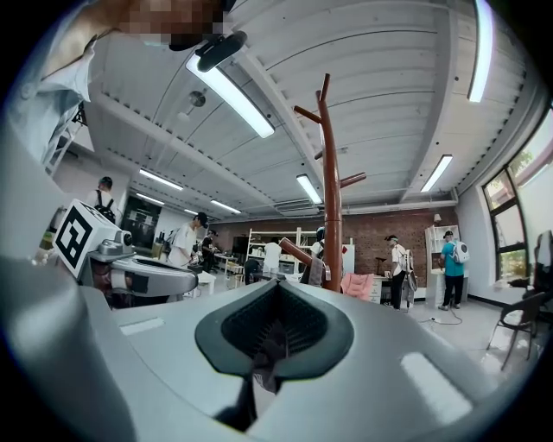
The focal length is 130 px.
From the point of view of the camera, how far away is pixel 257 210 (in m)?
4.623

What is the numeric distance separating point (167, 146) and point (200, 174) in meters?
1.311

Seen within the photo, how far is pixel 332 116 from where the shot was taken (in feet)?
4.640

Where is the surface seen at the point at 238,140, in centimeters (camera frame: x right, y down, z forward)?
(-69.4, -134.6, 200.2)

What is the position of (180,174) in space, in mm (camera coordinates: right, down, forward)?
(-2777, -1230, 3081)

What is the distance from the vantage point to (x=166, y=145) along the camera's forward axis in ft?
5.680

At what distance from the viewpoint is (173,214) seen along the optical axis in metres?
4.569

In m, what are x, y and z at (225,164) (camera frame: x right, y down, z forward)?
(-1.189, -1.203, 2.674)

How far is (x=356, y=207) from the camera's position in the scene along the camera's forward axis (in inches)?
136.30

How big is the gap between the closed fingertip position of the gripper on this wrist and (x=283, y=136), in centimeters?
222.2

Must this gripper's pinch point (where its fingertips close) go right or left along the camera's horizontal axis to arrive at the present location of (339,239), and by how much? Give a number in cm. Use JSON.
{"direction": "right", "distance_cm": 11.3}

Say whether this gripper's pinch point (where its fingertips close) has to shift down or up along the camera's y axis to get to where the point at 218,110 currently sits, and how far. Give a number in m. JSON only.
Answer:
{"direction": "up", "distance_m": 1.571}

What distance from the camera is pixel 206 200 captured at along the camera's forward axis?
14.255ft

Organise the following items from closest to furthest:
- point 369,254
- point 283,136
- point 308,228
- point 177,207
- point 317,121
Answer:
point 317,121, point 283,136, point 369,254, point 308,228, point 177,207

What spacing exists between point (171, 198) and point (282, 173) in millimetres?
4559

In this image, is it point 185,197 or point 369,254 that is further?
point 185,197

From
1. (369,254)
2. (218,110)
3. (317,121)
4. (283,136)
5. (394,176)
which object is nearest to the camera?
(317,121)

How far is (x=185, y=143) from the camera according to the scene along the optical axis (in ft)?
6.571

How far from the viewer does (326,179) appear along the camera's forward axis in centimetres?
25.4

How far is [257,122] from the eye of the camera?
1.288 m

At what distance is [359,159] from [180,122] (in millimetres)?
3169

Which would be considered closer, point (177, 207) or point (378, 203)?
point (378, 203)

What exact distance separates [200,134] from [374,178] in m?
3.584

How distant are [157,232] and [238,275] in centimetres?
364.3

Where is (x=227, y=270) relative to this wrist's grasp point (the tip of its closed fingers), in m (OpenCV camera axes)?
(-1.799, 1.821, 4.188)

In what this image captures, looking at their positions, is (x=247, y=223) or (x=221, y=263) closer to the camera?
(x=221, y=263)

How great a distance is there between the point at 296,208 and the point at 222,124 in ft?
9.751
